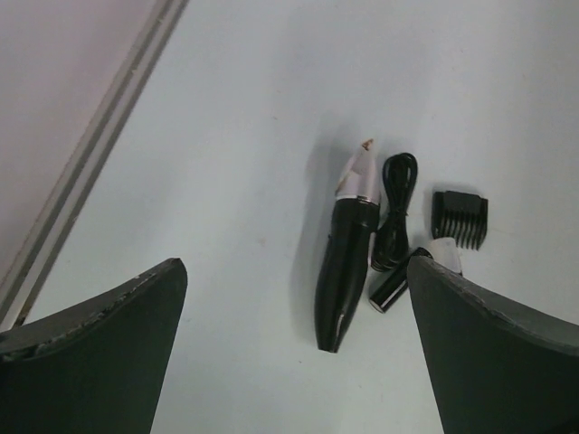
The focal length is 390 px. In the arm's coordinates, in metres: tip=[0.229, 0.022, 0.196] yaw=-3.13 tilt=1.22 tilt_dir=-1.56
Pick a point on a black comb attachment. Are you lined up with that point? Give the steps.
Black comb attachment: pixel (460, 208)
Going straight down, the gripper lands at: (298, 316)
Error right in the image ≈ 0.146 m
Error up in the image ≈ 0.092 m
Image right, in the arm's axes = (cos(yaw), sin(yaw)) = (cos(-3.13), sin(-3.13)) = (-1.000, -0.012)
Image up, in the arm's axes = (-sin(yaw), cos(yaw)) = (0.012, -1.000)
Move = error right × image right + error up × image up = 0.146 × (-1.000, -0.012) + 0.092 × (0.012, -1.000) = (-0.145, -0.094) m
Goal = tip + move = (0.229, 0.022) + (-0.145, -0.094) = (0.084, -0.072) m
Length of the move = √((-0.145)² + (-0.094)²) = 0.173 m
Lined up (within 0.02 m)? 0.173 ≥ 0.02, so no
